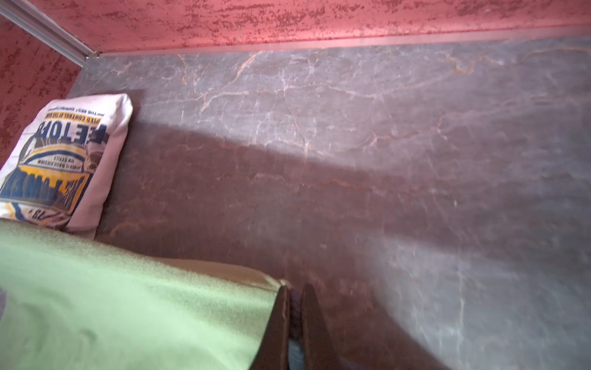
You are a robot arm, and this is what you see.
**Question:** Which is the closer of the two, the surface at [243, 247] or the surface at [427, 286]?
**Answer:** the surface at [427, 286]

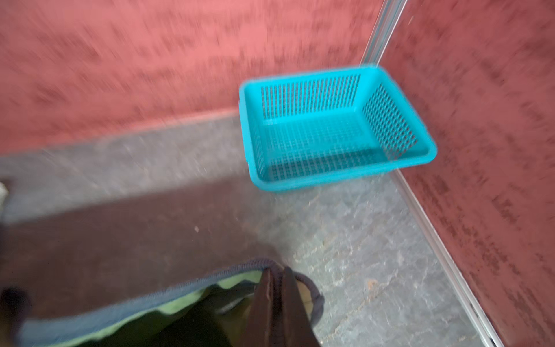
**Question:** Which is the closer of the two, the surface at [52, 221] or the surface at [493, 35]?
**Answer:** the surface at [493, 35]

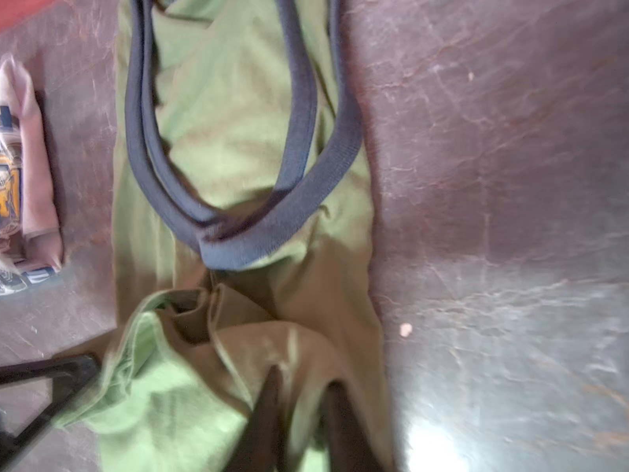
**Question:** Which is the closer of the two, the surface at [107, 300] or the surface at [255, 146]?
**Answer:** the surface at [255, 146]

